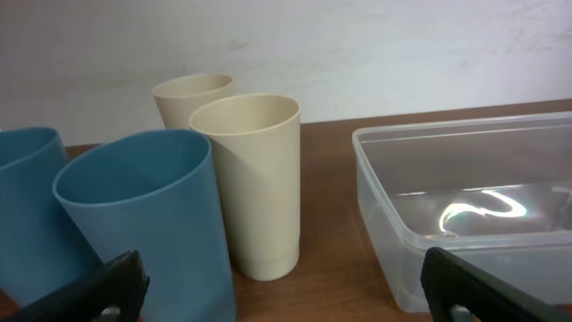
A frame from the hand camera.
Q1. Which side of the blue cup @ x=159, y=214 is its near side to the gripper, left or right, as the camera sees it? Format: JSON
A1. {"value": "right"}

Q2. Suppose a hand presses on the camera-view left side of the blue cup and shoves it sideways; will the blue cup go toward the gripper or away from the gripper? Format: JSON
A2. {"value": "toward the gripper"}

